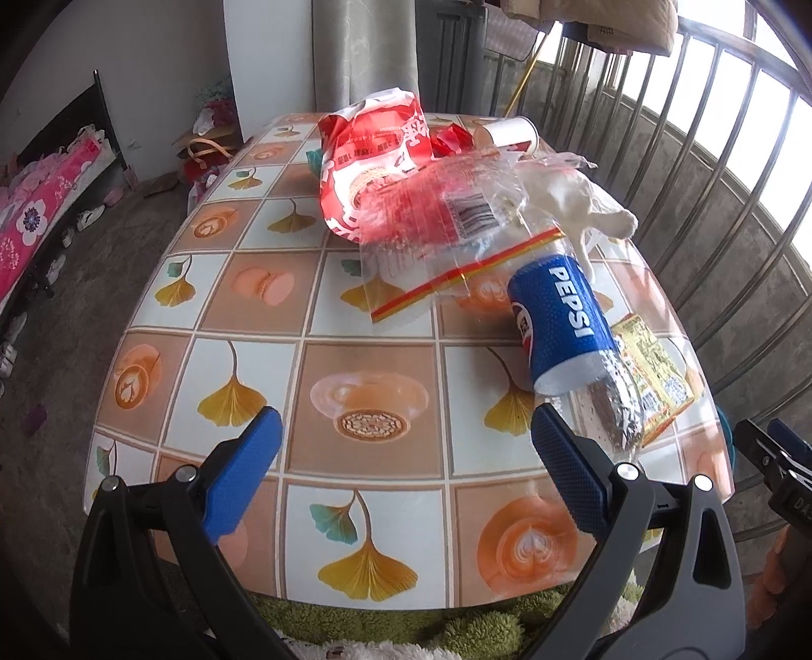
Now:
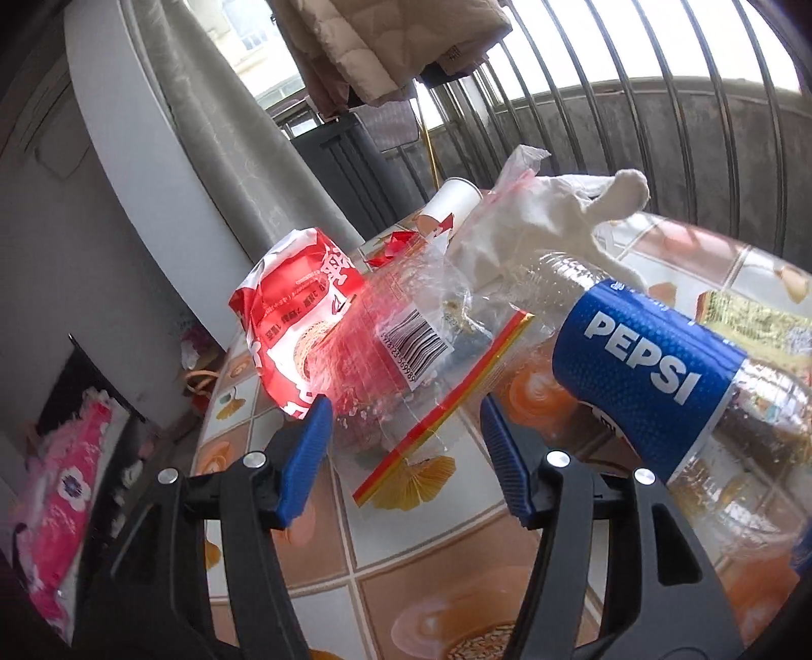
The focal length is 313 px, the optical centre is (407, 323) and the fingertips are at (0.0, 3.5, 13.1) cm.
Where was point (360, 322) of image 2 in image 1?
[428, 185]
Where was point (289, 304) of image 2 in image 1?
[365, 142]
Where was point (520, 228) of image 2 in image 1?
[542, 191]
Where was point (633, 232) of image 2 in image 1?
[619, 255]
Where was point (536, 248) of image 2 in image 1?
[544, 209]
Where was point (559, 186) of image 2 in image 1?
[586, 187]
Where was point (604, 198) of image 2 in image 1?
[606, 215]
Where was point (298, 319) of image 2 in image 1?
[367, 157]
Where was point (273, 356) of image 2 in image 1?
[336, 177]
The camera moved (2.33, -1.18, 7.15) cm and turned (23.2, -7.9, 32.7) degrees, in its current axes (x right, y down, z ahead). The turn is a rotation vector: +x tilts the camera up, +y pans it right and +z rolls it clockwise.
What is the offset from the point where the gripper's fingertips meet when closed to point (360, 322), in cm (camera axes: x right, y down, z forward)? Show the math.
Match in image 1: (428, 185)
Lens distortion: too large to triangulate
Depth by eye ≈ 19.3 cm
Right of the camera = (x - centre x) · depth / focal length = (360 - 407) · 19.3 / 313 = -2.9 cm
Down from the camera = (y - centre y) · depth / focal length = (322 - 323) · 19.3 / 313 = -0.1 cm
From the fingertips = (right, down, depth) - fingertips = (-2.9, -0.1, 19.3) - (0.0, 3.5, 13.1) = (-2.9, -3.6, 6.2) cm
Would the fingertips close on that exact spot? no
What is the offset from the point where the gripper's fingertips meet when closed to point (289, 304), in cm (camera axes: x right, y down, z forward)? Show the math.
Match in image 1: (365, 142)
Lens distortion: too large to triangulate
Depth by eye ≈ 23.4 cm
Right of the camera ≈ -9.3 cm
Down from the camera ≈ -1.5 cm
From the fingertips = (right, down, depth) - fingertips = (-9.3, -1.5, 23.4) - (0.0, 3.5, 13.1) = (-9.3, -5.0, 10.3) cm
Would the fingertips close on that exact spot? no
